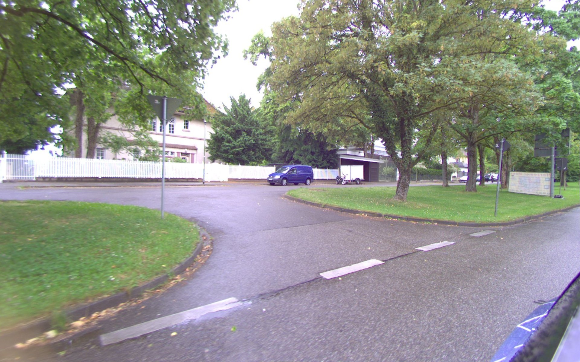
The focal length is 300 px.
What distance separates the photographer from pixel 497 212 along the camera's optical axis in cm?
1246

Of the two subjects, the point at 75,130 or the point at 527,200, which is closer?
the point at 527,200

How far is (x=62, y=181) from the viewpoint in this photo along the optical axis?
18.8m

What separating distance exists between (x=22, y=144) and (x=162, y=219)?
22823mm

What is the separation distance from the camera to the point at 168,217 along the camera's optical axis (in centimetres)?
750

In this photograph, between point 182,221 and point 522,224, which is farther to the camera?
point 522,224

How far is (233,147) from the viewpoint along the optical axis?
91.5ft

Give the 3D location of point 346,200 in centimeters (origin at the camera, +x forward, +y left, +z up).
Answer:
(1346, -274, -101)

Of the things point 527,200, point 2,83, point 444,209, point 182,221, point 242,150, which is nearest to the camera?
point 182,221

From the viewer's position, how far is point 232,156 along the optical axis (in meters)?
28.3

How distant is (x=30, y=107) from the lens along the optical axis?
909 centimetres

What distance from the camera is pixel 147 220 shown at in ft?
23.3

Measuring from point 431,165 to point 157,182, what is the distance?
6417 centimetres

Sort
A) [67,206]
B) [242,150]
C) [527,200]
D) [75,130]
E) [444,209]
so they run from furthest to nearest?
[242,150] → [75,130] → [527,200] → [444,209] → [67,206]

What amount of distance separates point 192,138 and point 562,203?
30877 millimetres

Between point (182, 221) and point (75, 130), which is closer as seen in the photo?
point (182, 221)

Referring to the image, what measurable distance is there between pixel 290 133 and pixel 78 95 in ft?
92.3

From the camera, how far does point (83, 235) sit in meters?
5.64

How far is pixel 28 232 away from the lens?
5.53 m

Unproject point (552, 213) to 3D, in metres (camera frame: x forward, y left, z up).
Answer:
(14.00, -12.42, -1.63)

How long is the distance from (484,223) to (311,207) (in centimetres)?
587

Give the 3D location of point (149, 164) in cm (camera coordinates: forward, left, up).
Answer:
(2278, 1036, 95)

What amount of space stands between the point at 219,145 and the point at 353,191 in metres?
15.5
